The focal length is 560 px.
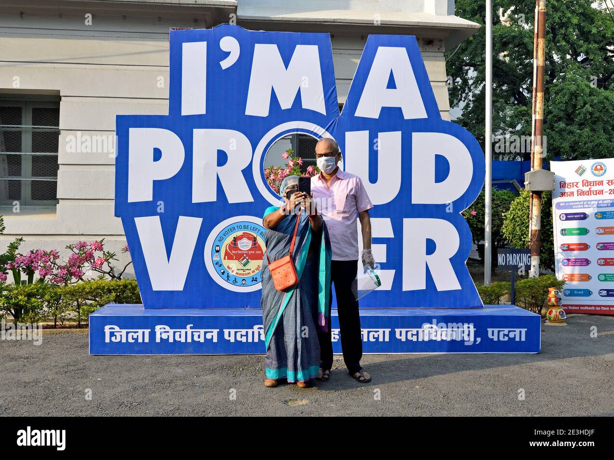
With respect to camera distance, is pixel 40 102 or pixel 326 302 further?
pixel 40 102

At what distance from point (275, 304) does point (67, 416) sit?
1.72 meters

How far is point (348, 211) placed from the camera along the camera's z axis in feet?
16.1

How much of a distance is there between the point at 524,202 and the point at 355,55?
13.7ft

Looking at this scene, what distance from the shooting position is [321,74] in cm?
620

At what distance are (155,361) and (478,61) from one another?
55.6ft

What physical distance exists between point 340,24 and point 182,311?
6776 mm

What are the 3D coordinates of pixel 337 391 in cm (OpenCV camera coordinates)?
(25, 132, 457)

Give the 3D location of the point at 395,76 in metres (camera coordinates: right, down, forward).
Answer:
(1.00, -1.72, 6.30)

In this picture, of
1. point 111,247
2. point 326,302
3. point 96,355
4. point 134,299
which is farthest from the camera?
point 111,247

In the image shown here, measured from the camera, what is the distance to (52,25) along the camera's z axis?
31.4 feet

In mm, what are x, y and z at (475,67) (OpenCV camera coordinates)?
(5939, -5743, 19828)

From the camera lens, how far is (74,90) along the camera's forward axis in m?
9.58

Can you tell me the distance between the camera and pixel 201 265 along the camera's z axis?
6.01 meters

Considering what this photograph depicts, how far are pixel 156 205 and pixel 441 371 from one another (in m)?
3.36

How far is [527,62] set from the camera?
65.6 ft

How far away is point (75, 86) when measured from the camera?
958 centimetres

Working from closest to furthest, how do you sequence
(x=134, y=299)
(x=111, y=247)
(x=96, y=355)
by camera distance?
(x=96, y=355)
(x=134, y=299)
(x=111, y=247)

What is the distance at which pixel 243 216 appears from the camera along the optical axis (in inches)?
240

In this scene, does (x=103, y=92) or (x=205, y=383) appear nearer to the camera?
(x=205, y=383)

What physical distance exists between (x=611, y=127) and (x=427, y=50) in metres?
10.7

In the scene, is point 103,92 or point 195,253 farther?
point 103,92

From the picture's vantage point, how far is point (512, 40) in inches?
758
